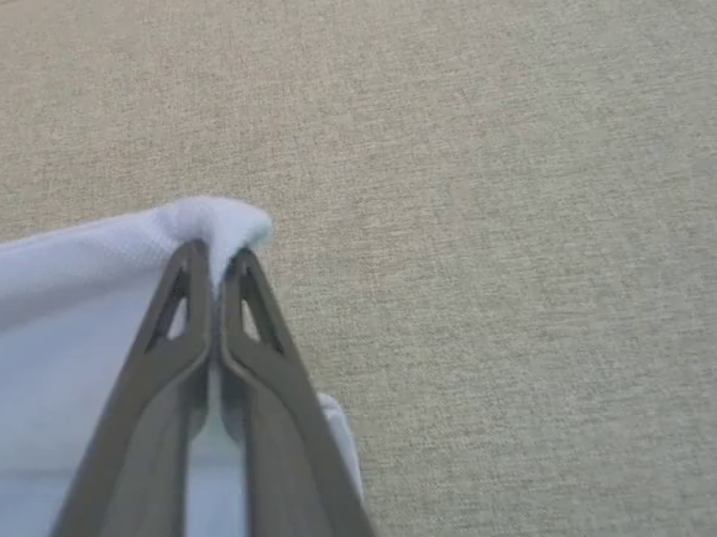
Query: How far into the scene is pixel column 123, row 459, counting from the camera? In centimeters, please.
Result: 6.2 centimeters.
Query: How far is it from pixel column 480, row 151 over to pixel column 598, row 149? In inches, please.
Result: 1.5 inches
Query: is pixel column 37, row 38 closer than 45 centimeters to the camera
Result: yep
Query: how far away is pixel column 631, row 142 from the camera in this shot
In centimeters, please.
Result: Looks like 24.2 centimeters.
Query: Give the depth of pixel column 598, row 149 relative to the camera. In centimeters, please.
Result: It's 24.1 centimeters away.
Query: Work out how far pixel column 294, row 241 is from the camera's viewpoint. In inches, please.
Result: Estimated at 8.8 inches.
